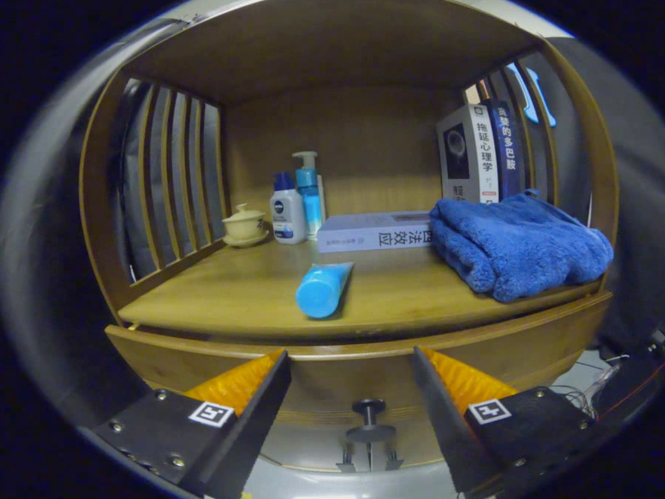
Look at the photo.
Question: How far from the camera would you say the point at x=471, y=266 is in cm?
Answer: Close to 17cm.

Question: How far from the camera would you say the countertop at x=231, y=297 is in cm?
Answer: Looks like 22cm.

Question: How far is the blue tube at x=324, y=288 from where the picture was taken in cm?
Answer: It's 17cm away.

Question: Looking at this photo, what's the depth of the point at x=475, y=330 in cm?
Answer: I'd estimate 13cm.

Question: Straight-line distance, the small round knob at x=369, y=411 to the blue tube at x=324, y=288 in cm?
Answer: approx 11cm

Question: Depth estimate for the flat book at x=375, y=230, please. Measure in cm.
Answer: The camera is 33cm from the flat book at x=375, y=230.

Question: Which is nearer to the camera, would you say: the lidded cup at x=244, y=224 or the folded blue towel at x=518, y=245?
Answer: Pretty sure it's the folded blue towel.

